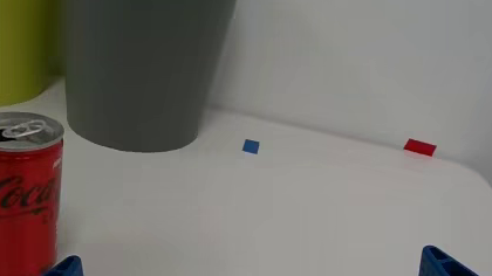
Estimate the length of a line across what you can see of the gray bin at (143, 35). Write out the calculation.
True span ≈ 16.5 cm
Edges: (63, 23), (219, 57)
Span in pixels = √((219 - 63)² + (57 - 23)²) = 160 px
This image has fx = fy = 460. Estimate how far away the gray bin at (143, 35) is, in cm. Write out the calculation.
Depth = focal length · true span / span in pixels = 460 · 16.5 / 160 = 47.4 cm
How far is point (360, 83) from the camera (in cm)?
65.5
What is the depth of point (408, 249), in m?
0.437
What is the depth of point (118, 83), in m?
0.464
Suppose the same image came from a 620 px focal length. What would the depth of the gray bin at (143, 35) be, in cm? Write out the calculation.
Depth = focal length · true span / span in pixels = 620 · 16.5 / 160 = 63.9 cm
